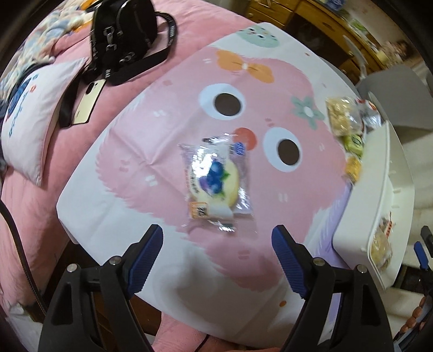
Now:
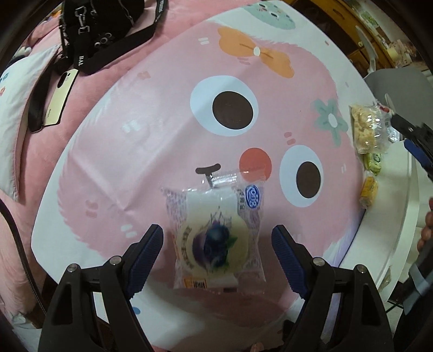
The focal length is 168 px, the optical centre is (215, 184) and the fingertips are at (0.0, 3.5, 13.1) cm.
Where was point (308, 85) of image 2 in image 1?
[286, 87]
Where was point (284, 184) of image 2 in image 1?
[268, 153]
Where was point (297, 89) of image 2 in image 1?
[276, 90]
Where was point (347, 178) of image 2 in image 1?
[327, 154]
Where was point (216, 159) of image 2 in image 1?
[216, 133]
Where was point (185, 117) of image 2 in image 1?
[195, 108]
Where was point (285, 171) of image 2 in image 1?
[267, 144]
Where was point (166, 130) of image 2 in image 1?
[183, 115]
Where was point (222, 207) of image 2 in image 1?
[219, 151]
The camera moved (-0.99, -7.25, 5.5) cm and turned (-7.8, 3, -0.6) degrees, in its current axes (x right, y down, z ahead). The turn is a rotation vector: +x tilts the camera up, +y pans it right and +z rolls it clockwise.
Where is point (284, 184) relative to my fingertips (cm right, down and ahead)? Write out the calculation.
Same point in image 1: (268, 153)
Lens distortion: small
Corrected for the turn = (268, 153) rotated by (7.8, -3, 0.6) degrees = (261, 130)
Parallax in y = 130 - 184 = -54 px
Pixels from centre = 130 - 184 = -54 px
Depth = (focal length × move down - pixels from centre × move ahead) / parallax = (168 × (-7.25) - (-54) × 5.5) / (-54) = (-1218 - (-297)) / (-54) = -921 / (-54) = 17.1 cm
Right of the camera ≈ 7.5 cm
Down from the camera ≈ 0.1 cm
From the fingertips = (right, down, depth) - fingertips = (7.5, 0.1, 17.1) - (0.0, 3.5, 13.1) = (7.5, -3.4, 4.0) cm
Between the fingers? no
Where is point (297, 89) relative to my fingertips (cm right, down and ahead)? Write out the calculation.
Same point in image 1: (276, 90)
Lens distortion: too large to triangulate
Depth by eye ≈ 16.9 cm
Right of the camera ≈ 10.4 cm
Down from the camera ≈ -11.9 cm
From the fingertips = (right, down, depth) - fingertips = (10.4, -11.9, 16.9) - (0.0, 3.5, 13.1) = (10.4, -15.4, 3.8) cm
Between the fingers? no
